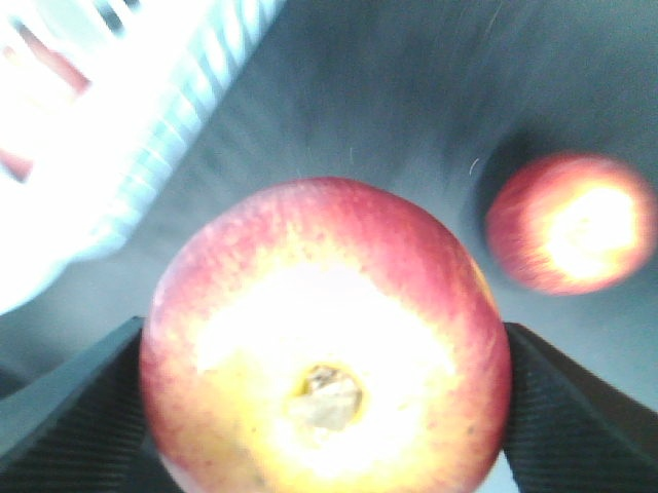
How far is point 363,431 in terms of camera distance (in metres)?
0.09

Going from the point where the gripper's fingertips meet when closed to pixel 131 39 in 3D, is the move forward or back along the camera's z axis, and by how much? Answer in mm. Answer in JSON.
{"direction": "forward", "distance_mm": 67}

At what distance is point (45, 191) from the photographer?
18.7 cm

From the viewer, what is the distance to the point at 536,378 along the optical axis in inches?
3.88

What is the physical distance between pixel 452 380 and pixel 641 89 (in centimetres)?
36.6

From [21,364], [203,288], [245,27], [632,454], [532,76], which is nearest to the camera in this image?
[632,454]

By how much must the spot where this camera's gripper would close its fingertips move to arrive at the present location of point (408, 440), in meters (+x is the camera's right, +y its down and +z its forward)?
(0.013, 0.006, -0.032)

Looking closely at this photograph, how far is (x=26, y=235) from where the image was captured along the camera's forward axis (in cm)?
18.6

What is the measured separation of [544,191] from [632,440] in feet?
0.78

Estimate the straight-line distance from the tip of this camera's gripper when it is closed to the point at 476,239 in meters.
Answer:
0.25

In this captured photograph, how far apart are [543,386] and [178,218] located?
11.16 inches

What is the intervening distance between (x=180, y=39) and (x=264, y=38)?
0.17 metres

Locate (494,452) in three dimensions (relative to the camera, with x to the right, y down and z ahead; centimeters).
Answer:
(3.0, 4.2, 9.8)

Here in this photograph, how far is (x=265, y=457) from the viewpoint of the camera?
8.7cm

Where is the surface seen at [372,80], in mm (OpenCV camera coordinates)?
(27, -105, 356)

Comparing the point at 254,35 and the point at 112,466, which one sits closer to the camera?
the point at 112,466

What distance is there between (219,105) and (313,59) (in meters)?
0.07

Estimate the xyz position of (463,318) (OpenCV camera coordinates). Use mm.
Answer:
(24, 16, 93)

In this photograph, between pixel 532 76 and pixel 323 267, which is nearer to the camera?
pixel 323 267

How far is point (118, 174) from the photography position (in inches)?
7.82

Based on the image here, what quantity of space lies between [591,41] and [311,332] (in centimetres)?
37.3

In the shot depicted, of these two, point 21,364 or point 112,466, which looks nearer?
point 112,466

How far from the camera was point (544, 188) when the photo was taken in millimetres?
293

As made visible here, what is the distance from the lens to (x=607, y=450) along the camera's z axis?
76 mm

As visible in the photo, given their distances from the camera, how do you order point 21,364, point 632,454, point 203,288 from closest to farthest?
point 632,454, point 203,288, point 21,364

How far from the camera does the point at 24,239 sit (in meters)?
0.19

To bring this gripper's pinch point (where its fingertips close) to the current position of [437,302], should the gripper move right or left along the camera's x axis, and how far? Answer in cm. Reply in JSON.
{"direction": "right", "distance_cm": 1.9}
